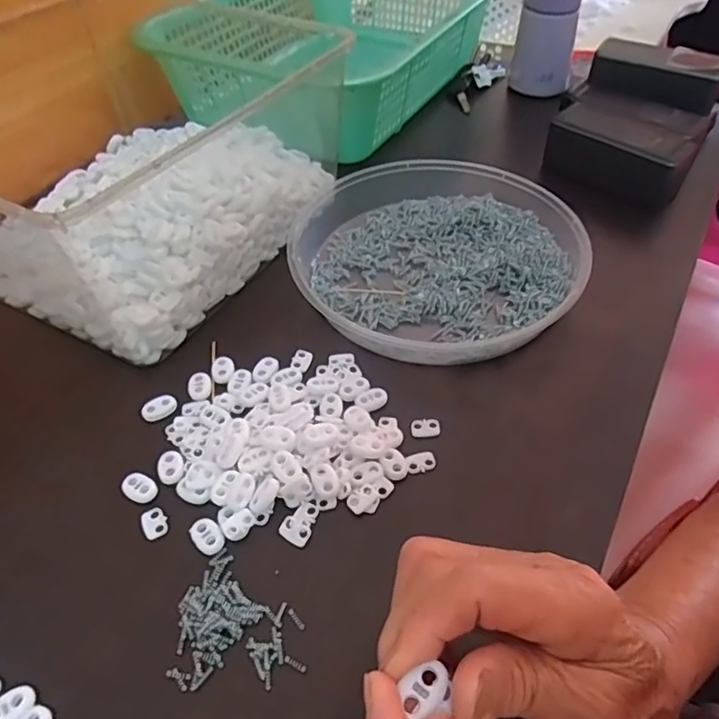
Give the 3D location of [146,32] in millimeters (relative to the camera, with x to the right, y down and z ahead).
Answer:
(-211, -325, 594)

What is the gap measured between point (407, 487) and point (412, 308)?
0.154m

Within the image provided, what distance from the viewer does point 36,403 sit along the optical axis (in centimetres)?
41.4

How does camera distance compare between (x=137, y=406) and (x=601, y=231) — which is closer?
(x=137, y=406)

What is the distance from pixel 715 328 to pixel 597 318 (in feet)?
4.309

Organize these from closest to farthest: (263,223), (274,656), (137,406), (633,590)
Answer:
(633,590) < (274,656) < (137,406) < (263,223)

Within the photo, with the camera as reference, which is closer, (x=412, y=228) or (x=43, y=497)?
(x=43, y=497)

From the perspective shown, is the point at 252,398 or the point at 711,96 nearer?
the point at 252,398

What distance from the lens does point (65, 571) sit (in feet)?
1.070

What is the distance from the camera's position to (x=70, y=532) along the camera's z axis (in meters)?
0.342

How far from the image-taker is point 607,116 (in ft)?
1.769

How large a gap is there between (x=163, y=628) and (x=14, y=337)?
0.905ft

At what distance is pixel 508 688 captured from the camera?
0.189 metres

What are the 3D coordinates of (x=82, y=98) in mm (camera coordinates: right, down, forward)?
(-288, -272, 627)

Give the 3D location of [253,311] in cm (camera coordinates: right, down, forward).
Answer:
(-8.3, -3.7, 46.5)

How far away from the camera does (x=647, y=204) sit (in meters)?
0.540

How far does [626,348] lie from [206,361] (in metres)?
0.312

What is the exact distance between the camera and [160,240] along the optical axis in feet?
1.407

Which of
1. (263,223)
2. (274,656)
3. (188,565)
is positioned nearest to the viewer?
(274,656)

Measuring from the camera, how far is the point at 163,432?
15.13 inches

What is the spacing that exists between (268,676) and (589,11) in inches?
52.24

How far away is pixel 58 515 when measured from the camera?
35.0 centimetres

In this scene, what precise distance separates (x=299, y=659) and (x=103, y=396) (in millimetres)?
229
